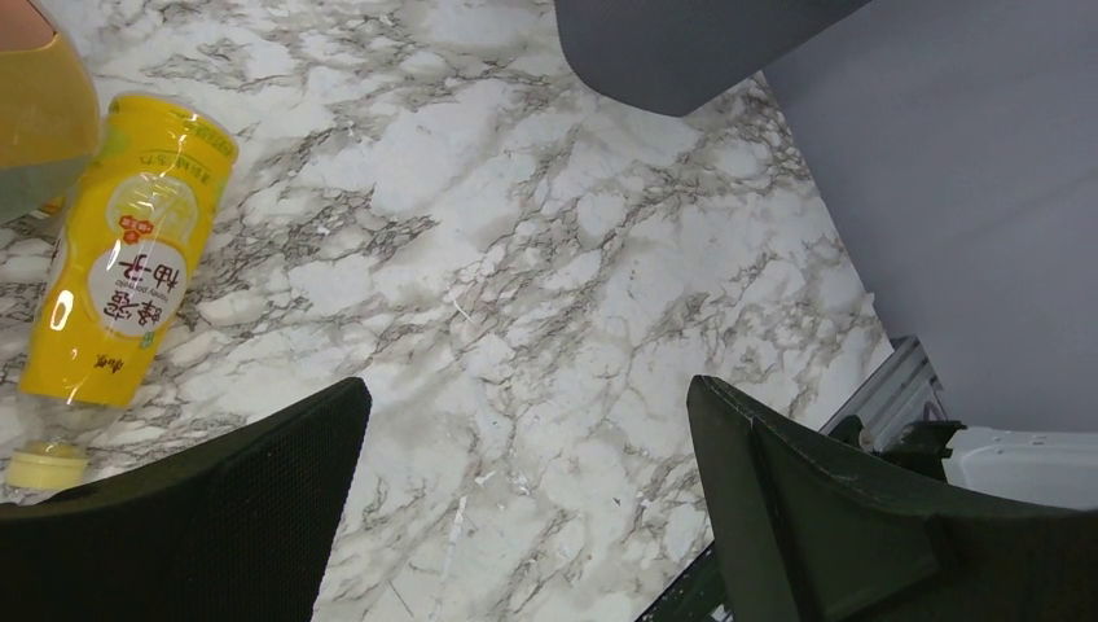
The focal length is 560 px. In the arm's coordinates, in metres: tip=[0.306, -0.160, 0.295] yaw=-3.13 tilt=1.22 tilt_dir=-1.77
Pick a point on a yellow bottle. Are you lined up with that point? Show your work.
Yellow bottle: pixel (146, 195)
Going straight down, the gripper lands at: (333, 447)
Error right in the image ≈ -0.122 m
Error up in the image ≈ 0.126 m
Image right, in the arm's axes = (cos(yaw), sin(yaw)) = (cos(-3.13), sin(-3.13)) = (-1.000, -0.012)
Image up, in the arm's axes = (-sin(yaw), cos(yaw)) = (0.012, -1.000)
Move = error right × image right + error up × image up = -0.122 × (-1.000, -0.012) + 0.126 × (0.012, -1.000) = (0.124, -0.125) m
Target = tip + move = (0.306, -0.160) + (0.124, -0.125) = (0.430, -0.285) m
Length of the move = √(0.124² + (-0.125)²) = 0.176 m
Lined up (within 0.02 m)? 0.176 ≥ 0.02, so no
